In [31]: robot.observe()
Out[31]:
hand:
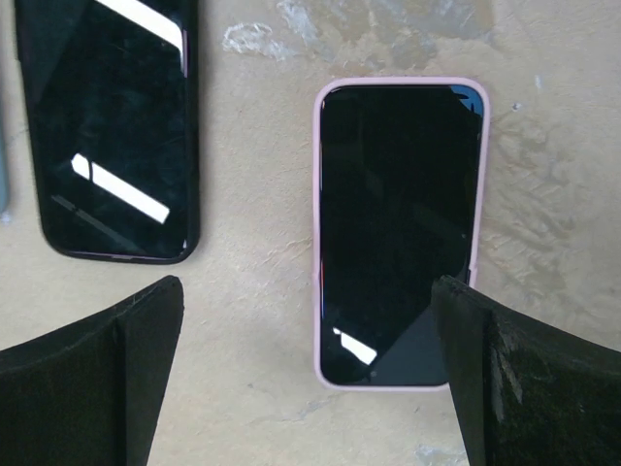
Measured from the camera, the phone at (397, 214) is 7.5in away.
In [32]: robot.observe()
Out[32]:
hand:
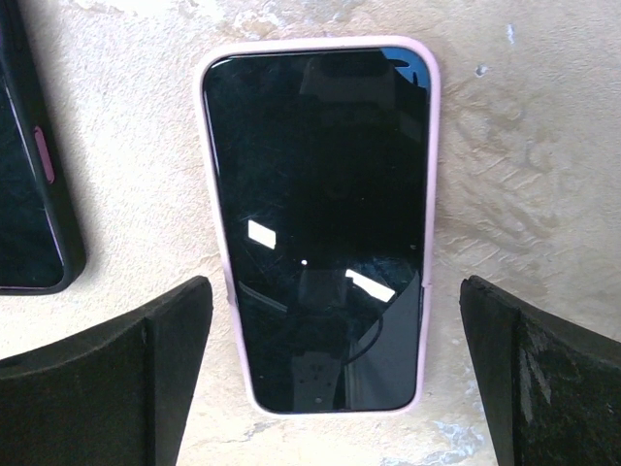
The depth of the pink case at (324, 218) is 5.7in.
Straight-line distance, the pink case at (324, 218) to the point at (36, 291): 4.5in.
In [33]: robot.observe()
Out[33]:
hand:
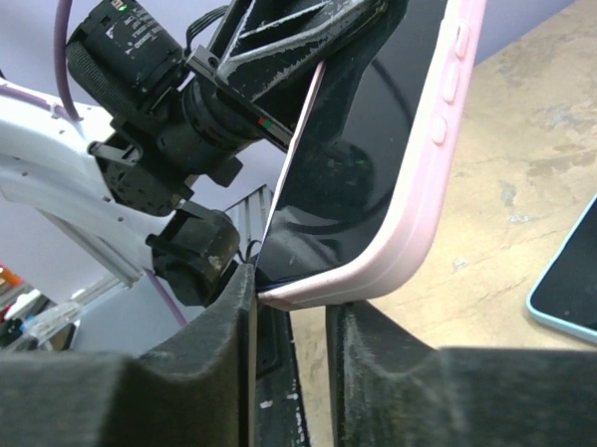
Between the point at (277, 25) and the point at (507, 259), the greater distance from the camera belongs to the point at (507, 259).
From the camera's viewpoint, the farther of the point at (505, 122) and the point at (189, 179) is the point at (505, 122).
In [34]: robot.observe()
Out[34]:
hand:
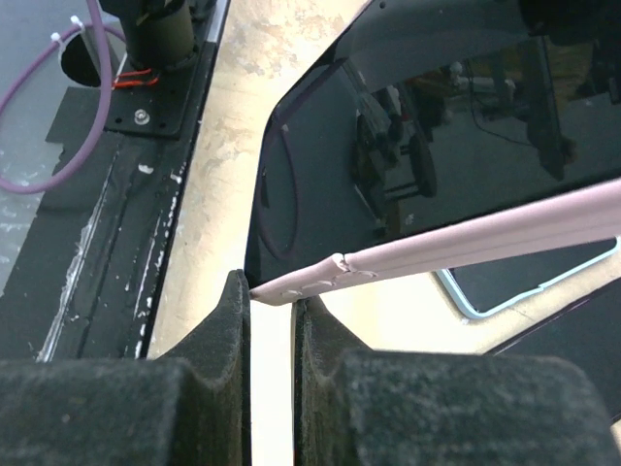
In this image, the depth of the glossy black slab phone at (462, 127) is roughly 3.1in.
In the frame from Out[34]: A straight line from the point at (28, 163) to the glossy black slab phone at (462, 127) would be 14.9in long.
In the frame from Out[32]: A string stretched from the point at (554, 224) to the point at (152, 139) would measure 5.8in.
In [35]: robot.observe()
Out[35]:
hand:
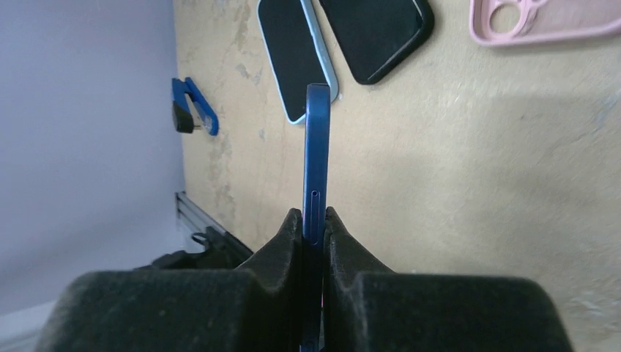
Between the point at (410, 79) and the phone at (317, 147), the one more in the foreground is the phone at (317, 147).
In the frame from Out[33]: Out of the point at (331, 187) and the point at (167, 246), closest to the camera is the point at (331, 187).
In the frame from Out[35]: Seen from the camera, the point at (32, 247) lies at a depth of 22.8in.
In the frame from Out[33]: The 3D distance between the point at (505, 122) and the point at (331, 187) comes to 18.0in.
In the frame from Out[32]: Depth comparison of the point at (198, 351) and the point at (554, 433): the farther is the point at (198, 351).
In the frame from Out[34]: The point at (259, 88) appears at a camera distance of 16.1in.
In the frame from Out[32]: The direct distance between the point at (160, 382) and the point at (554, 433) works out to 3.6in.
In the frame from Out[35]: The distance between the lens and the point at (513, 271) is 7.7in.
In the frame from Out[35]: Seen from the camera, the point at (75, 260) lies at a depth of 24.8in.
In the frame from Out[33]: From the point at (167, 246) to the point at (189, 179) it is 4.0in.
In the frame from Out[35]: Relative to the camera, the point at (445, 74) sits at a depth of 8.4in.
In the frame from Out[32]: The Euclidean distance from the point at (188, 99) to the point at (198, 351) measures 3.2in.
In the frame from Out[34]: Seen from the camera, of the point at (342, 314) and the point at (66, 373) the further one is the point at (342, 314).
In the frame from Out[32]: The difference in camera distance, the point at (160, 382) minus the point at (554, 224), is -1.7in.
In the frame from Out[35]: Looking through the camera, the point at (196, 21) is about 20.6in away.
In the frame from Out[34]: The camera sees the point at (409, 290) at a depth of 13.0in.
